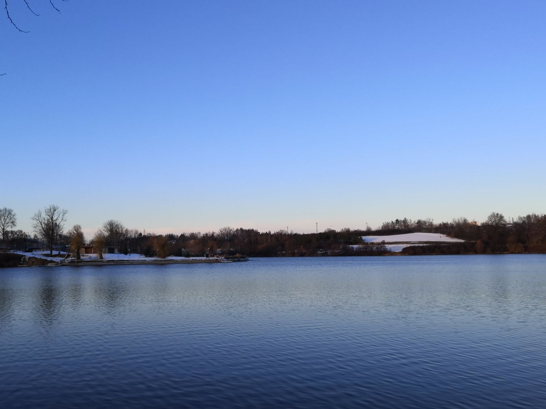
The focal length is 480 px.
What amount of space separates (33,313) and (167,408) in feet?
72.9

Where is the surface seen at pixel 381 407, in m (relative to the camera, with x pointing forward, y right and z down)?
(11.61, 2.62, 4.93)

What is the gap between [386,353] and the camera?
680 inches

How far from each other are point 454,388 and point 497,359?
4109 millimetres

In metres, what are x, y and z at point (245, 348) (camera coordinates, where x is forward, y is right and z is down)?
(18.64, -1.08, 5.62)

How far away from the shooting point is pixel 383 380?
1400 cm

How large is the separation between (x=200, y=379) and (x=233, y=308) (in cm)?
1628

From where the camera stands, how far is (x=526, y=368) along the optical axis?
15.0m

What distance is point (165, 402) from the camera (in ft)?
40.3

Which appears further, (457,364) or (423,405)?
(457,364)

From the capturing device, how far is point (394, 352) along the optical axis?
57.2 ft

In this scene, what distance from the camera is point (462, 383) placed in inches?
536

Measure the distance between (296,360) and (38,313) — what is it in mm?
20387

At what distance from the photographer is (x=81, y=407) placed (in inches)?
474

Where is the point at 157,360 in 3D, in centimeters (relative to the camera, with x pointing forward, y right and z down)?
(1682, -407, 551)

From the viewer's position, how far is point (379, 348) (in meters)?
18.1

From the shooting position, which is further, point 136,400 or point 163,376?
point 163,376

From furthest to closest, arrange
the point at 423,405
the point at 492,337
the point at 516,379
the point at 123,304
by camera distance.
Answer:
1. the point at 123,304
2. the point at 492,337
3. the point at 516,379
4. the point at 423,405

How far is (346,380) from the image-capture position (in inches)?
549

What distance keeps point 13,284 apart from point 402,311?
4708 centimetres

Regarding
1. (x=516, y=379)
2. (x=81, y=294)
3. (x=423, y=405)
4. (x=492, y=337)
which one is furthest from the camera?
(x=81, y=294)

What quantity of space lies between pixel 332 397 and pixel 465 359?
20.8 ft

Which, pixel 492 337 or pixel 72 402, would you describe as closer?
pixel 72 402
